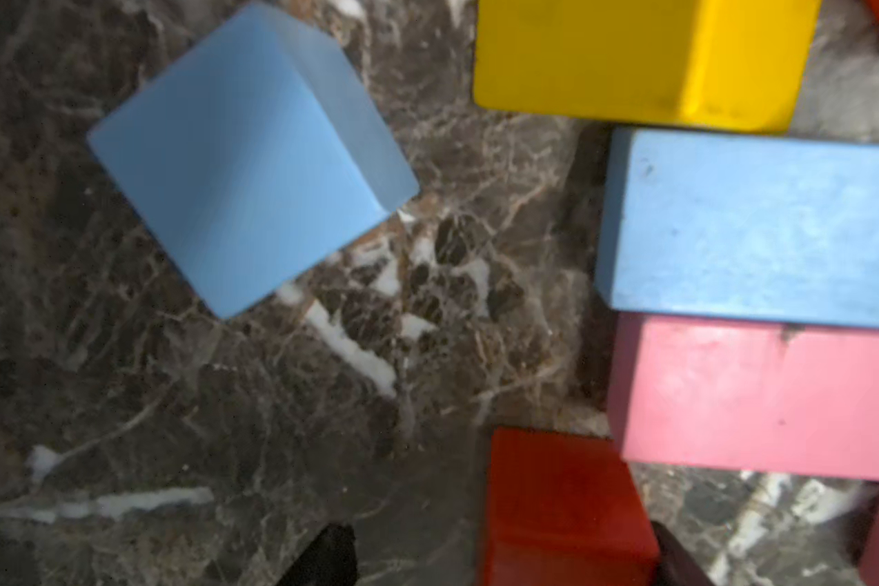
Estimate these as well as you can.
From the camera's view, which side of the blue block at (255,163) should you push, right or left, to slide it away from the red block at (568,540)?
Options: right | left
right
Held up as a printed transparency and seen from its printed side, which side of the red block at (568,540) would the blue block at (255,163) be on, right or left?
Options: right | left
left
